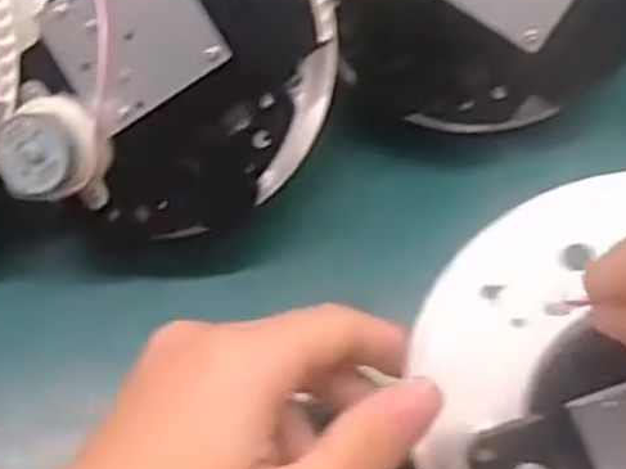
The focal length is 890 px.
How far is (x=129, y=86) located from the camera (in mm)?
269

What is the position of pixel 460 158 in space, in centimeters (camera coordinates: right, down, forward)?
(5.6, -2.9, 34.2)

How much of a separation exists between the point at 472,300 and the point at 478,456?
4.1 centimetres

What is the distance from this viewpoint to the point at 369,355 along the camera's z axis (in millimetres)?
246

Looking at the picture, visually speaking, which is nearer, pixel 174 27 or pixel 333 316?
pixel 333 316

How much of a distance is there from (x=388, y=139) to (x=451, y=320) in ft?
0.348

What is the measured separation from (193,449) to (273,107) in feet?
0.382

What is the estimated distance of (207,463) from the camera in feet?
0.662

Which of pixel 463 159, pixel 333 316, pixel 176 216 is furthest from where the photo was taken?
pixel 463 159

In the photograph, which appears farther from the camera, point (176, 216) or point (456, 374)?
point (176, 216)

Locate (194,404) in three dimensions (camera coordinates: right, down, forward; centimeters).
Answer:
(-2.8, 4.0, 20.8)

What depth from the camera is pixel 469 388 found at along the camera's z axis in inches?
9.78

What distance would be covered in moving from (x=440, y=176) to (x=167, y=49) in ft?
0.416

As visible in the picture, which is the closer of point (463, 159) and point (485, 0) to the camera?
point (485, 0)

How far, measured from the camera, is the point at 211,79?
0.271m

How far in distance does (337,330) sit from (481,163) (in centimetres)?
13.5

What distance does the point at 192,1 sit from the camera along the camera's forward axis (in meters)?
0.261

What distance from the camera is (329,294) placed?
0.361m

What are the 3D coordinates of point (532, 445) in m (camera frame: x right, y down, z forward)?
(0.057, 0.055, 0.238)

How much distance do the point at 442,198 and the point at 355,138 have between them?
44 mm

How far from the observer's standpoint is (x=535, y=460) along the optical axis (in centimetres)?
23.7

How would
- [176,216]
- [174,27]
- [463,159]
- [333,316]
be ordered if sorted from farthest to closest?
[463,159], [176,216], [174,27], [333,316]

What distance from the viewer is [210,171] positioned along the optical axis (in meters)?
0.286
